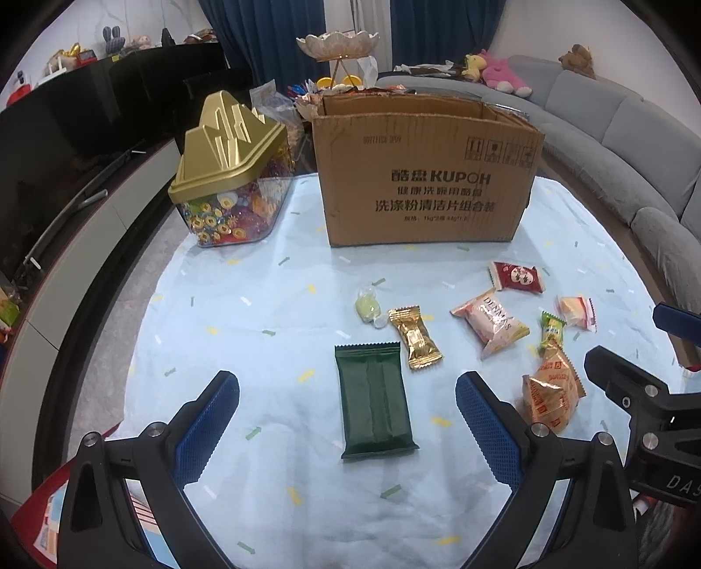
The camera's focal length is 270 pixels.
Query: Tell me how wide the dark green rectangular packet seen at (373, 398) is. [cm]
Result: Approximately 4.7 centimetres.
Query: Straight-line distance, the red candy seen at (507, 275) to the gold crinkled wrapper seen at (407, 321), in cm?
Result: Approximately 12.3 centimetres.
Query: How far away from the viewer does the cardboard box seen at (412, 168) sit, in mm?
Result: Approximately 224 millimetres.
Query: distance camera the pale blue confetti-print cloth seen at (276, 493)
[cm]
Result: Approximately 15.1 centimetres.
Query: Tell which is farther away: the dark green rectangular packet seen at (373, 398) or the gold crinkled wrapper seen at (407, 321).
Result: The gold crinkled wrapper.
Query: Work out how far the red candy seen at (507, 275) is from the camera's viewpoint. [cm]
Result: Approximately 24.4 centimetres.
